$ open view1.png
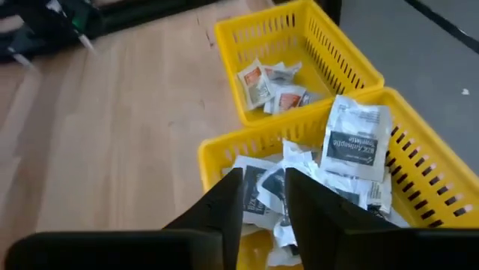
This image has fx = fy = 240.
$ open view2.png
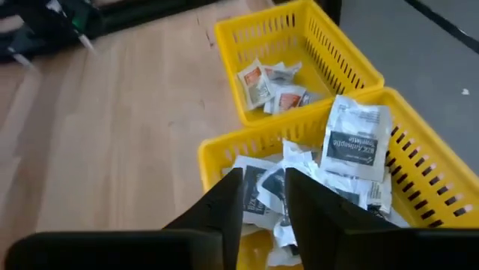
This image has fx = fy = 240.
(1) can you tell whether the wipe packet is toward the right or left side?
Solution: right
